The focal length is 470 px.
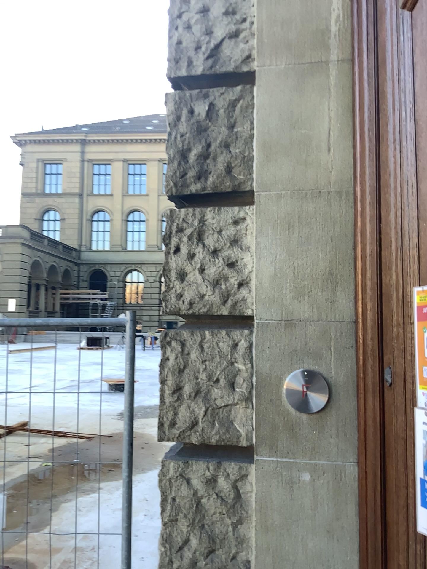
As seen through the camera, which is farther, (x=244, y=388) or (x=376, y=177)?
(x=244, y=388)

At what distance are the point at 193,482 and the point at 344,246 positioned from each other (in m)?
1.09

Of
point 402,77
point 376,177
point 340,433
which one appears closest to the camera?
point 402,77

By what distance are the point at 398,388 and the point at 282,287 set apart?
1.97 feet

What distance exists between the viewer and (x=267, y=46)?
1.92 meters

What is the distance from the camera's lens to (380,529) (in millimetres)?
1490

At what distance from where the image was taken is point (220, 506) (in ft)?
6.02

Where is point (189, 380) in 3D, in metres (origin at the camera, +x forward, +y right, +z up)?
(1.89, -0.09, -0.41)

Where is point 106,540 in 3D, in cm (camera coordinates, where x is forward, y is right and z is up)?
(407, -91, -226)

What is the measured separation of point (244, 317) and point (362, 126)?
83 cm

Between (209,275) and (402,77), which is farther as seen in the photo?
(209,275)

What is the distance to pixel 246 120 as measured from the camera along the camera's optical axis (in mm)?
1970

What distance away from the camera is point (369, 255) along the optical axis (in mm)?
1622

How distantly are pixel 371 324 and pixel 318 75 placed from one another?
998 millimetres

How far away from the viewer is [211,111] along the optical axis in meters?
2.00

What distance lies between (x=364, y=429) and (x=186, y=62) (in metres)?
1.65

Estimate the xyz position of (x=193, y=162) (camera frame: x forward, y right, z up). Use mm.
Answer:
(1982, -80, 487)

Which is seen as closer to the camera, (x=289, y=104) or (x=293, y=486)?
(x=293, y=486)

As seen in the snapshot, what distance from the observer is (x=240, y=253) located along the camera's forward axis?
1.90m

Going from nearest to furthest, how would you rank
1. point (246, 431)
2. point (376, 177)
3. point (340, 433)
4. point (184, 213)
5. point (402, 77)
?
point (402, 77), point (376, 177), point (340, 433), point (246, 431), point (184, 213)

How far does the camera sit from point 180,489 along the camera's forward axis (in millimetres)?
1856

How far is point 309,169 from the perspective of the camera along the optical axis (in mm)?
1832

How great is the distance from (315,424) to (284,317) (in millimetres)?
407
